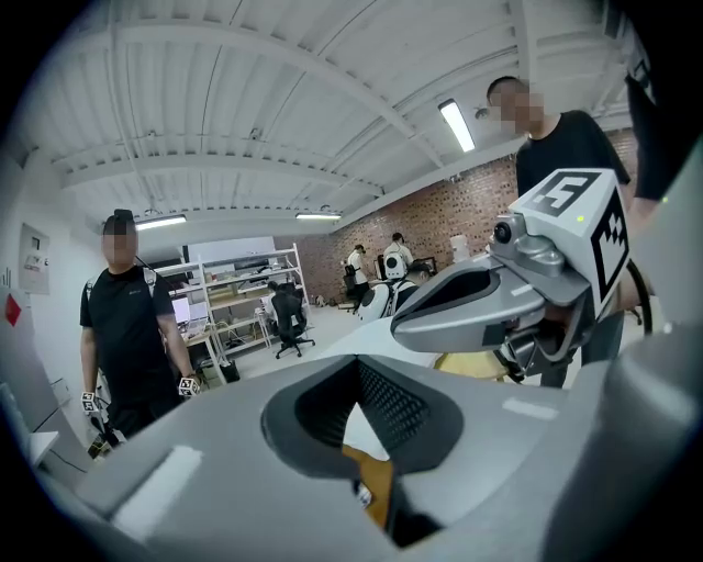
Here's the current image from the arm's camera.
Operator: What depth does the camera see the spot at pixel column 378, row 423 at? Report lengths in cm. Roughly is fine.
Robot: 8 centimetres
Operator: Less than 7.2 centimetres between the lens and the spot at pixel column 433, row 337?
Robot: no
Operator: does the spot at pixel column 241, row 401 exceed 12 centimetres in distance from the camera
Robot: no
